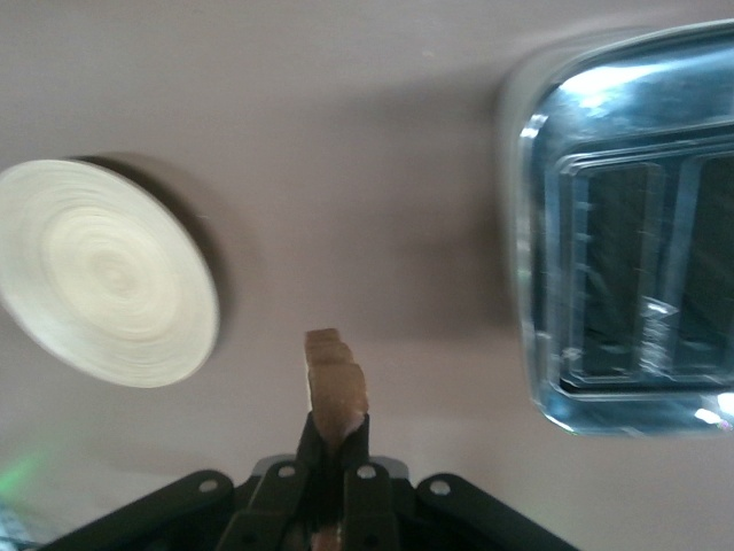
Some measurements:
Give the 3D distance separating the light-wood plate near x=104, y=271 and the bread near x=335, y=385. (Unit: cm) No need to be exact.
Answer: 50 cm
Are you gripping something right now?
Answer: Yes, there is a brown piece held between your gripper's fingers.
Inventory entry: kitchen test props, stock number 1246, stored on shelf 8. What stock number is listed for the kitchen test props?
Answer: The stock number listed is 1246.
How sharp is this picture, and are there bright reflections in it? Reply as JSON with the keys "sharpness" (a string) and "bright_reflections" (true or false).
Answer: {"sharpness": "somewhat blurry", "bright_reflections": true}
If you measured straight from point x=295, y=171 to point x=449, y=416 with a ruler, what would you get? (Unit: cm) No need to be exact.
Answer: 35 cm
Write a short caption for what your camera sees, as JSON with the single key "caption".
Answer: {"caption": "A black gripper holds a brown, bread-like piece between a pale round plate and a shiny metallic appliance with two slots."}
